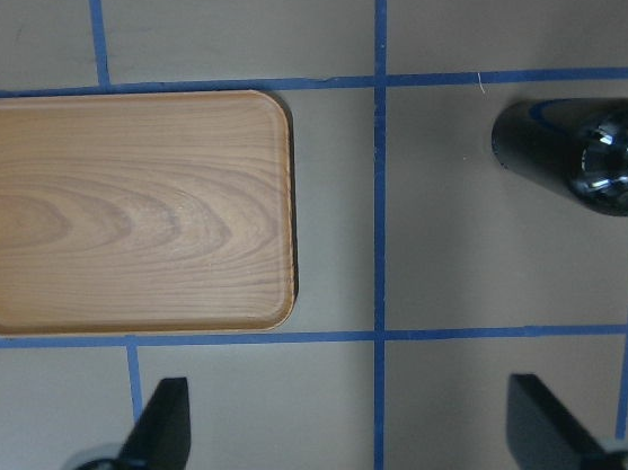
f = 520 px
### How far should you strafe to line up with the tray at x=125, y=211 (inches)?
Should be 7.0 inches to the left.

### Which horizontal and vertical shift centers the end effector on the bottle at x=582, y=154 (inches)?
6.1 inches to the right and 2.7 inches up in the gripper frame.

### Would the hand remain short of the bottle at x=582, y=154 following a 10 inches forward move along its axis? (yes/no)
No.

